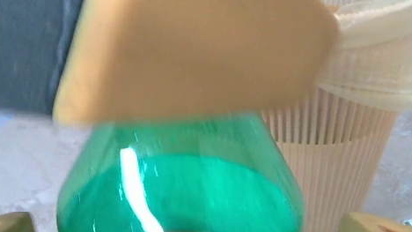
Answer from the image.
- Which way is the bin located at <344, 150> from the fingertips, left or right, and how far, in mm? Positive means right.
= 121
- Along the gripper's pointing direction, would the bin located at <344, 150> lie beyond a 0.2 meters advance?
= No
